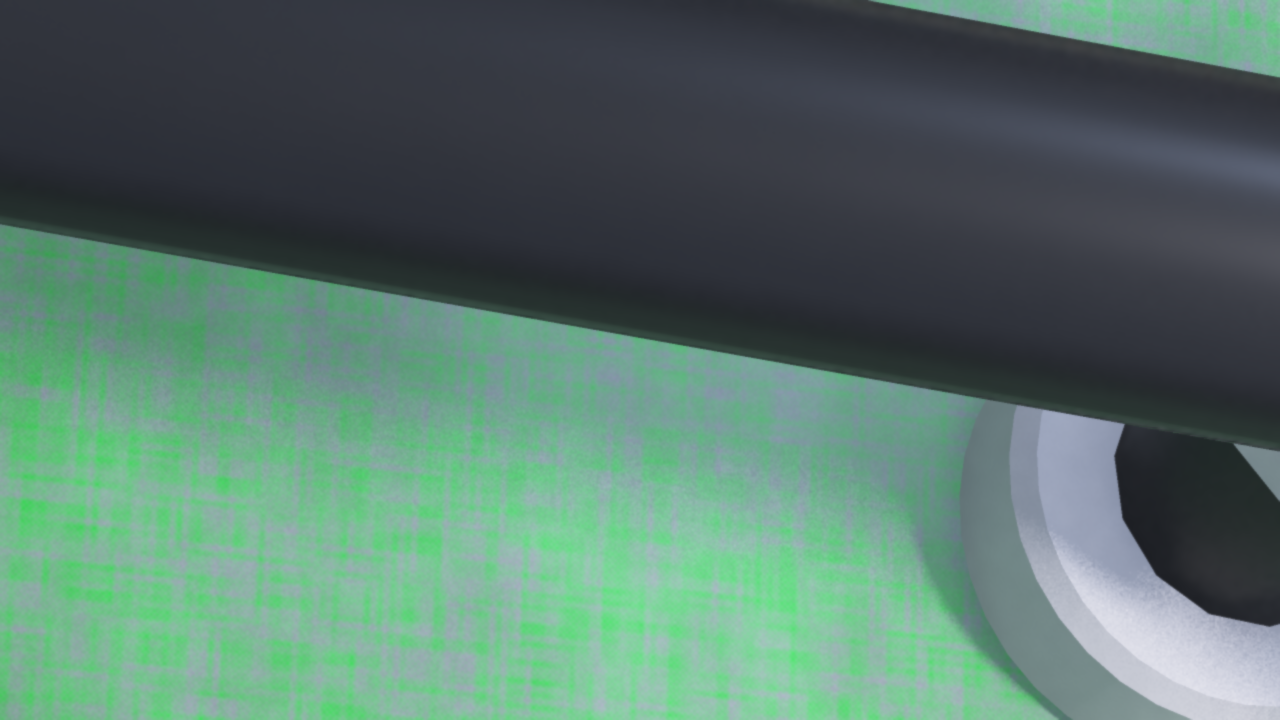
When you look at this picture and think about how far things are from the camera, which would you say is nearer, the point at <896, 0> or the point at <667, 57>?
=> Closer: the point at <667, 57>
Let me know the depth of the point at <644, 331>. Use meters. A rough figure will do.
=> Close to 0.74 m.
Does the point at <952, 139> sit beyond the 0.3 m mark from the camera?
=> yes
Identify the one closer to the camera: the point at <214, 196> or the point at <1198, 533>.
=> The point at <214, 196> is in front.
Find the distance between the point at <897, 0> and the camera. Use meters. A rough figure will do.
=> Roughly 1.01 m.
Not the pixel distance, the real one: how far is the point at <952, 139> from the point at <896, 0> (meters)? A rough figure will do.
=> Around 0.28 m.
